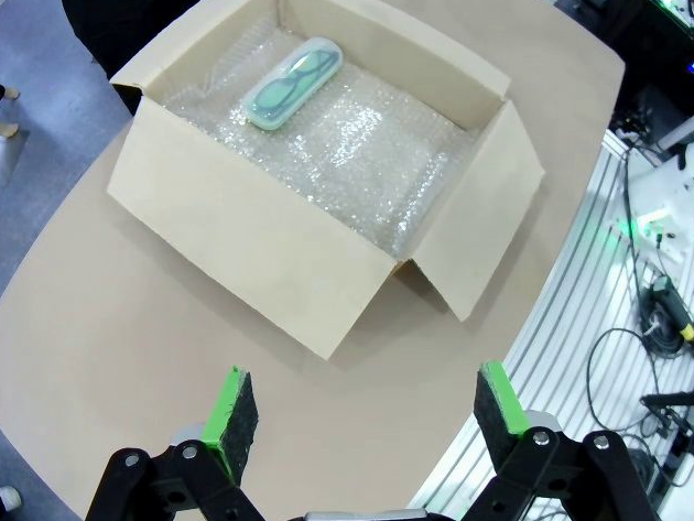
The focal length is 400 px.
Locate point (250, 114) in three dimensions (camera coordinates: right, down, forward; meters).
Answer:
(-0.123, -0.187, 0.478)

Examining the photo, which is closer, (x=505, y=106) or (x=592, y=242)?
(x=505, y=106)

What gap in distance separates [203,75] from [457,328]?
0.462 meters

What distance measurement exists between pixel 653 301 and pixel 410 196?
59.7 centimetres

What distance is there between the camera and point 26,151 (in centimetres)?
134.9

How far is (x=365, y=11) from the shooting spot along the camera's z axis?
0.454m

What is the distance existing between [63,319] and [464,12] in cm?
79.3

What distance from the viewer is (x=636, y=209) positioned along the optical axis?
691 millimetres

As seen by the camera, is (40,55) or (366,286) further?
(40,55)

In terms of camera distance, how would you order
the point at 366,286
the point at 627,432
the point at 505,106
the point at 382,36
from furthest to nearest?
the point at 627,432, the point at 382,36, the point at 505,106, the point at 366,286

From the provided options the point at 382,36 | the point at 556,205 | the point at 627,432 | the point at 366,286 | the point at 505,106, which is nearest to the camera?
the point at 366,286

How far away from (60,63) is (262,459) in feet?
6.953

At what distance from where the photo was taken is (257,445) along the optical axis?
1.345 feet

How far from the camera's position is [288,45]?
0.533 m

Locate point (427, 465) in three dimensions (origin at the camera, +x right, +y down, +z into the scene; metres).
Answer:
(0.096, 0.241, 0.423)

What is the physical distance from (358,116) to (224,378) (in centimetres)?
37.3

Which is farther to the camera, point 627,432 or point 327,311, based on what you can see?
point 627,432

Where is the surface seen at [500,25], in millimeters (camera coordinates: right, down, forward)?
(279, -427, 602)

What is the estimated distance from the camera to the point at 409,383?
44.4 centimetres

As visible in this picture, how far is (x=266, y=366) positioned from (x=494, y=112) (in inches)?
16.45

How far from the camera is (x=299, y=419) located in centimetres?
42.3

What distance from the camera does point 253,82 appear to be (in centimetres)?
51.1

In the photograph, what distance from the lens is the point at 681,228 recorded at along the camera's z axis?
621 millimetres
